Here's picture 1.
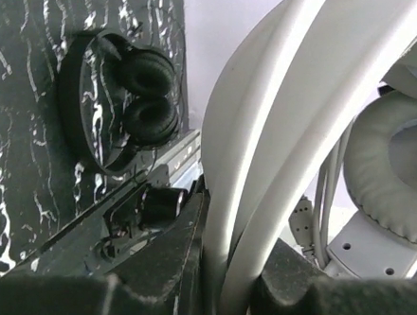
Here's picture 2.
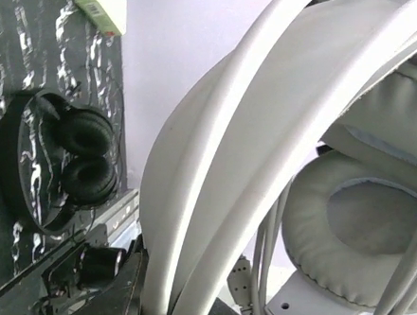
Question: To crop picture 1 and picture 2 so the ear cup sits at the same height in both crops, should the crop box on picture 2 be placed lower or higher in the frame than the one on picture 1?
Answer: lower

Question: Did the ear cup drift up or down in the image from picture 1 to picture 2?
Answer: down

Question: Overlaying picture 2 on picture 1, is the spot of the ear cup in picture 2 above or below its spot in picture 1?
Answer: below

